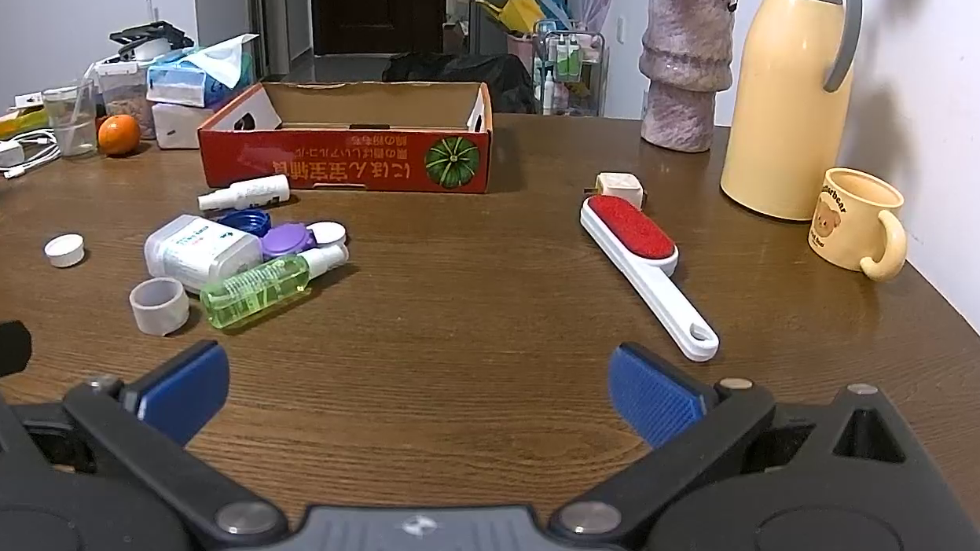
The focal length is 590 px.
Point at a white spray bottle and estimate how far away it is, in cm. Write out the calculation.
Pixel: (245, 192)
Endpoints: (198, 202), (289, 187)
Apparent size = sqrt((289 - 198)**2 + (202 - 187)**2) = 92 px
True size ~ 10.0 cm
Distance = focal length * true size / apparent size = 590 * 10.0 / 92 = 64.1 cm
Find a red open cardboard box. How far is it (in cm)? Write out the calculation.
Pixel: (345, 161)
Endpoints: (198, 131), (493, 139)
Apparent size = sqrt((493 - 198)**2 + (139 - 131)**2) = 295 px
True size ~ 33.1 cm
Distance = focal length * true size / apparent size = 590 * 33.1 / 295 = 66.2 cm
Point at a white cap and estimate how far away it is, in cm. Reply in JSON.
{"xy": [64, 248], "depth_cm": 50.0}
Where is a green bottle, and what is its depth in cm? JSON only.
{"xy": [258, 291], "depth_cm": 43.3}
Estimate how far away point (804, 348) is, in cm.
38.6
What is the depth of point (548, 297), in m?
0.464
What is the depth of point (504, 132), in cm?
83.5
